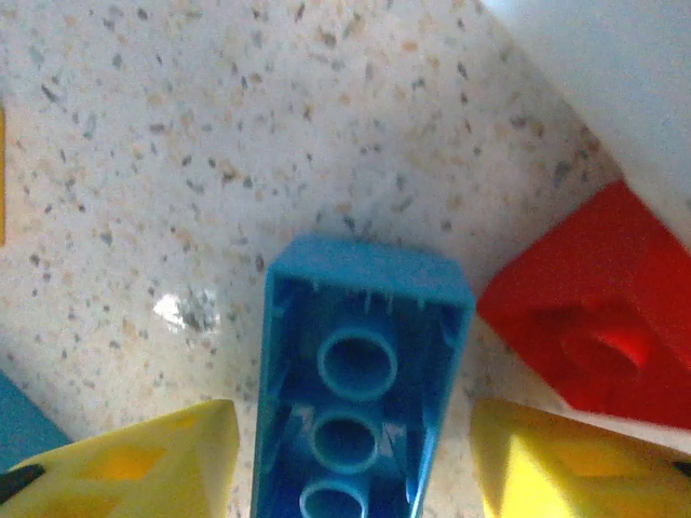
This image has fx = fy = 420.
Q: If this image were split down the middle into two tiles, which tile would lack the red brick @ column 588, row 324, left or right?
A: Left
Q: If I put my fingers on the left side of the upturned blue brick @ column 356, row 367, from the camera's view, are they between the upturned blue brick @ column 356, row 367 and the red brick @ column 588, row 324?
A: No
